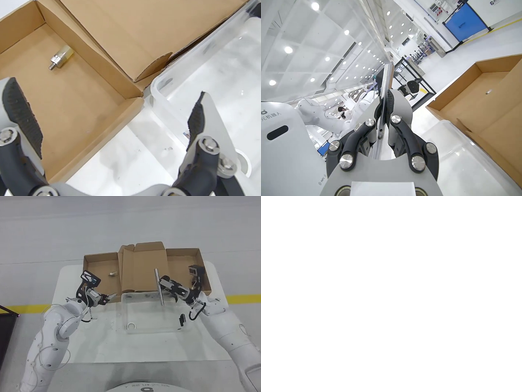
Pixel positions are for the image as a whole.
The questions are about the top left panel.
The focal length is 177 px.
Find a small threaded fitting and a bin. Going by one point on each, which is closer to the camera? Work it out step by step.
Small threaded fitting: pixel (61, 56), depth ≈ 35.3 cm
Bin: pixel (247, 77), depth ≈ 31.8 cm
Comparison: 31.8 < 35.3
Answer: bin
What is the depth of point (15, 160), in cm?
7.0
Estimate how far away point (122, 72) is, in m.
0.273
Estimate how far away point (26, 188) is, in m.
0.063
